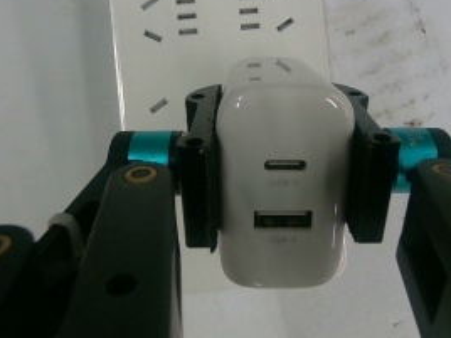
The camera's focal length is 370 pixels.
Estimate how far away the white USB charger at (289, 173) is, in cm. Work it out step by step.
Actual size ≈ 3.1 cm
Endpoints: (222, 173), (347, 173)
Size in the image = 347 - 222 = 125 px
Depth = focal length · actual size / size in the image = 370 · 3.1 / 125 = 9.2 cm
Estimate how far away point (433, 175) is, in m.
0.073
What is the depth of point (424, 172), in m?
0.074
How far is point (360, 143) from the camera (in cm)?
8.5
